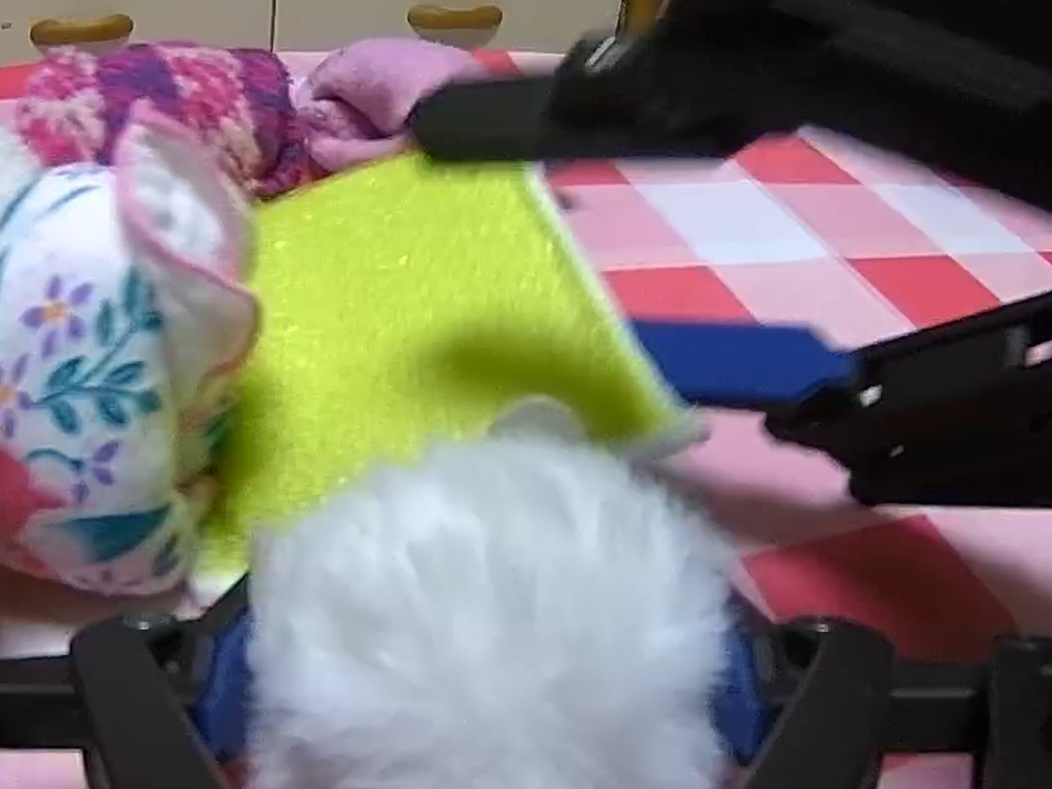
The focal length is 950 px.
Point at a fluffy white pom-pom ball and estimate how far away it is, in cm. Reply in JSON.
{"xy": [490, 638], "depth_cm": 10.6}
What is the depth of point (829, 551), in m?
0.19
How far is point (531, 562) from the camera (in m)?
0.11
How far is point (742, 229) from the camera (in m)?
0.31
